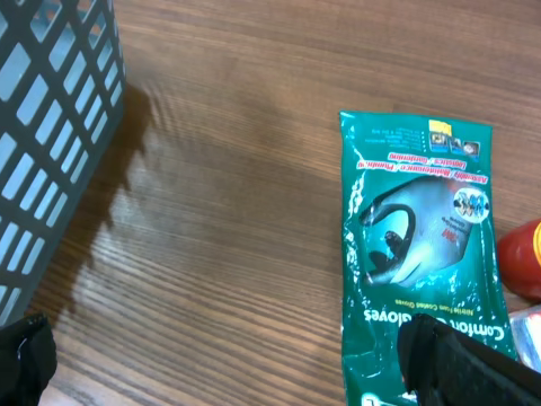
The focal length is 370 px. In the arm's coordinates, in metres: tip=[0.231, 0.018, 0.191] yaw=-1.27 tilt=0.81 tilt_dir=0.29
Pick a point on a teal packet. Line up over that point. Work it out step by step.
Teal packet: at (417, 232)
Where the gripper would land: (226, 337)
Gap right in the image ≈ 0.155 m
Gap up in the image ≈ 0.083 m
Image right, in the arm's axes = (cos(yaw), sin(yaw)) = (cos(-1.27), sin(-1.27)) = (0.296, -0.955)
Image up, in the arm's axes = (-sin(yaw), cos(yaw)) = (0.955, 0.296)
Move = gap right × image right + gap up × image up = 0.155 × (0.296, -0.955) + 0.083 × (0.955, 0.296) = (0.125, -0.123) m
Goal = tip + move = (0.231, 0.018) + (0.125, -0.123) = (0.356, -0.105) m
Length of the move = √(0.125² + (-0.123)²) = 0.175 m
Lined up before the move (within 0.02 m)? 0.175 ≥ 0.02, so no
